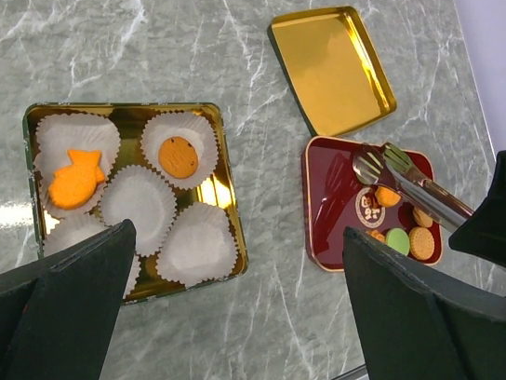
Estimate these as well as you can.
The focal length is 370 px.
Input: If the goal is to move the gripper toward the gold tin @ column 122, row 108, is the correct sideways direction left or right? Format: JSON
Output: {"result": "left"}
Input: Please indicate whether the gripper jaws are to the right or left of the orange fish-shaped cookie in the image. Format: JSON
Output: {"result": "right"}
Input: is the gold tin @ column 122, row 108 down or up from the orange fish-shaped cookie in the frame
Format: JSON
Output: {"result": "up"}
